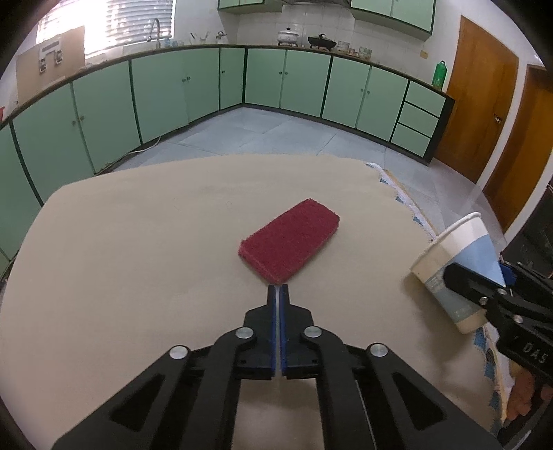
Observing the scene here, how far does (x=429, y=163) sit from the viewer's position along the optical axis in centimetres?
167.3

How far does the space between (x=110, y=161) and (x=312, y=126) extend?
171.4 cm

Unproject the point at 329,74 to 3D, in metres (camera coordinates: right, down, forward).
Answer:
(0.485, -1.484, 1.490)

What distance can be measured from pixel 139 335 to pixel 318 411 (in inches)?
4.84

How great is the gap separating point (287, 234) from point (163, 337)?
0.381 feet

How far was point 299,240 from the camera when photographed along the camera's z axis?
0.160m

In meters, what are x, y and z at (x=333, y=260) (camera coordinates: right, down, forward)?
(0.045, 0.020, 0.164)

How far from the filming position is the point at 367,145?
1650 millimetres

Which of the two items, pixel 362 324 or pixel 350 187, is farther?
pixel 350 187

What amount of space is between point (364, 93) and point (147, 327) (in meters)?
2.103

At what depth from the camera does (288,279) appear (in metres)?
0.149

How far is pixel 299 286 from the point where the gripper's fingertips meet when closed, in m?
0.023

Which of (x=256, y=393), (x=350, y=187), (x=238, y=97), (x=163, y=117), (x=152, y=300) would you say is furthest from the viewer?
(x=238, y=97)

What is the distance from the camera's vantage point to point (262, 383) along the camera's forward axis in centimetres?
10.1

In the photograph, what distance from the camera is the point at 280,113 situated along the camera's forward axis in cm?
197.3

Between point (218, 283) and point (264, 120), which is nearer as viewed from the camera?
point (218, 283)

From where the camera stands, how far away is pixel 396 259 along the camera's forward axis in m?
0.170

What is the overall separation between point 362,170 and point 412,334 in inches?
8.57

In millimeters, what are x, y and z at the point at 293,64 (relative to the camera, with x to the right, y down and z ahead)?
(165, -1648, 1553)

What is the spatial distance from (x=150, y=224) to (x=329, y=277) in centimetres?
16.4

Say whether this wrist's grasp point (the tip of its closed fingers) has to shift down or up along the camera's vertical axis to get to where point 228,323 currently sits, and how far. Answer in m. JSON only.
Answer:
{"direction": "down", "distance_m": 0.021}

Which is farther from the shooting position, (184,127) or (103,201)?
(184,127)

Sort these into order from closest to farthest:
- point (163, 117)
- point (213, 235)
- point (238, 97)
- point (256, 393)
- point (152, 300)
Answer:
point (256, 393) → point (152, 300) → point (213, 235) → point (163, 117) → point (238, 97)

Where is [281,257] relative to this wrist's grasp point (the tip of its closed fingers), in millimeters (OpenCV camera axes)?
(4, -20, 19)

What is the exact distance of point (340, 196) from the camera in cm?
22.1

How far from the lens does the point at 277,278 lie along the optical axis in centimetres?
13.8

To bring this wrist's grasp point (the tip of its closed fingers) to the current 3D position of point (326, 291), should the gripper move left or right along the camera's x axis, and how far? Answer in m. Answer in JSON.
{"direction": "right", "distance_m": 0.035}
